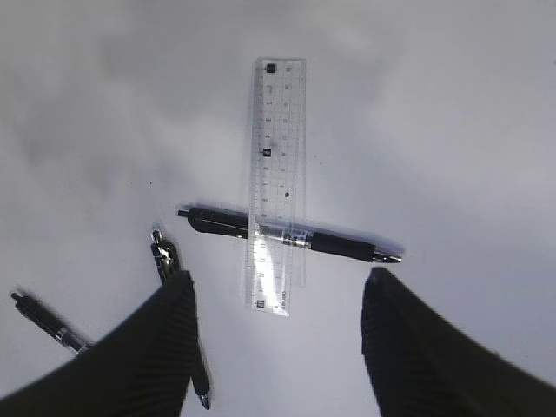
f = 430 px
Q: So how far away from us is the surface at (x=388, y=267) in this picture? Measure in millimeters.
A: Around 265 mm.
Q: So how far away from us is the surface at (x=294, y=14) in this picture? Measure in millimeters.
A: Around 240 mm.
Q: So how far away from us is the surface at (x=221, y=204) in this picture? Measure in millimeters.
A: Around 287 mm.
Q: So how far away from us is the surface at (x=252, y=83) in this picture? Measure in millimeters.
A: Around 257 mm.
